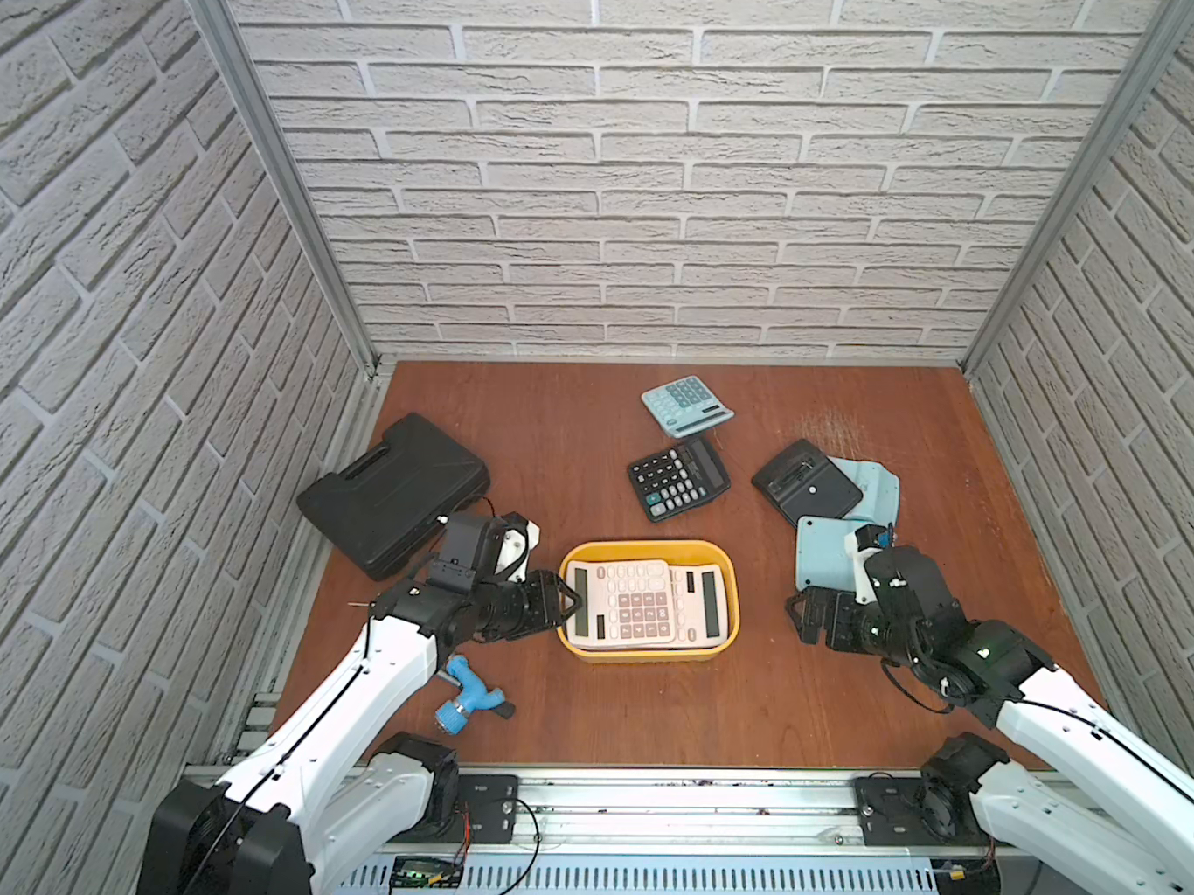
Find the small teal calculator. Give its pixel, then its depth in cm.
(685, 405), 113.7 cm
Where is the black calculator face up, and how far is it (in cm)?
(676, 478), 103.6 cm
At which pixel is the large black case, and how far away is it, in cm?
(369, 503), 96.5 cm
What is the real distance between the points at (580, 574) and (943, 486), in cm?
62.7
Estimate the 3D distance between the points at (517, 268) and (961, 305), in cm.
81.4
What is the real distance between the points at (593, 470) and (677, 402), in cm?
20.1
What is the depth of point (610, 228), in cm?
104.8
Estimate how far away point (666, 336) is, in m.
1.231
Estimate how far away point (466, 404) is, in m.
1.167
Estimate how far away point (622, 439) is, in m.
1.119
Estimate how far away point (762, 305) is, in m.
1.175
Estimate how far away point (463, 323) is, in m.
1.208
